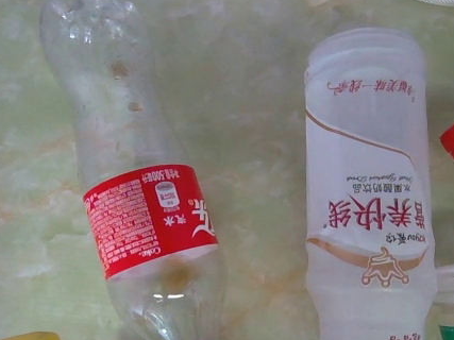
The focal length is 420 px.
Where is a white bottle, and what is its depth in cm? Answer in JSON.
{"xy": [370, 277], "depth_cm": 19.1}
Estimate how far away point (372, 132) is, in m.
0.204
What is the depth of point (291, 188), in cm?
26.6
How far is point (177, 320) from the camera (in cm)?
20.4
